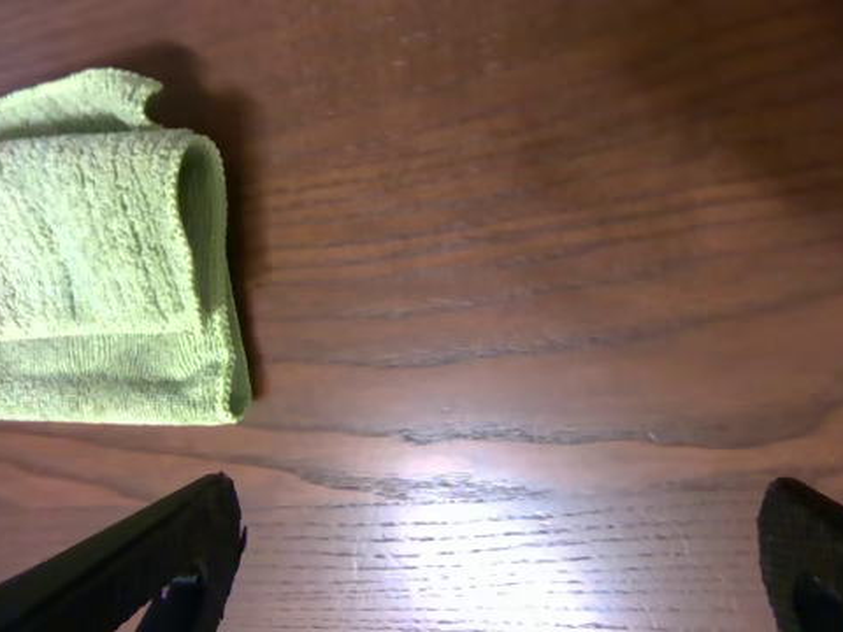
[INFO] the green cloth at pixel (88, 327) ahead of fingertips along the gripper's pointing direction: 4.0 in
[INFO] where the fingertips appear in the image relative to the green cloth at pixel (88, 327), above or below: below
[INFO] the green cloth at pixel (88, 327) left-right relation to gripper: left
